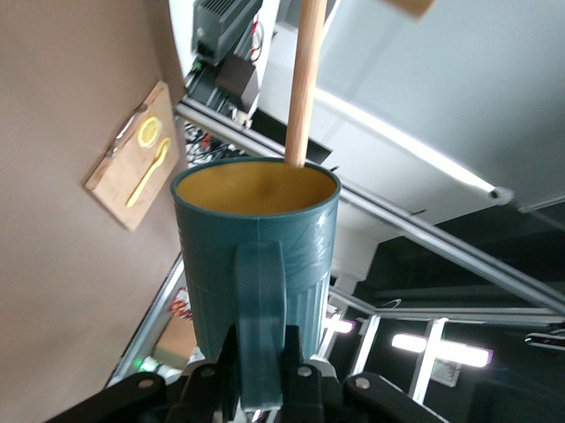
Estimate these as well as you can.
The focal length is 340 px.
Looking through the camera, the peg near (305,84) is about 17 centimeters away.
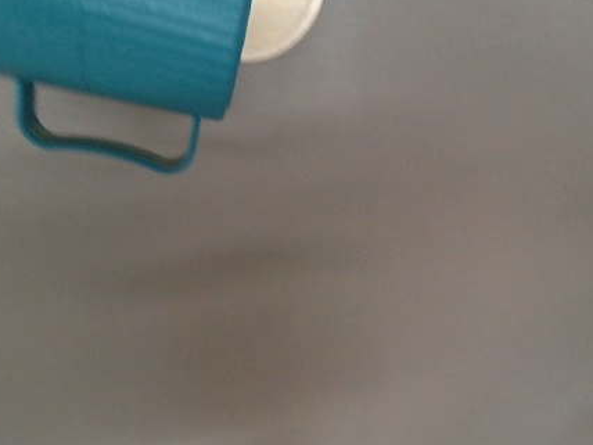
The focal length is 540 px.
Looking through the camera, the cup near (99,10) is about 27 centimeters away.
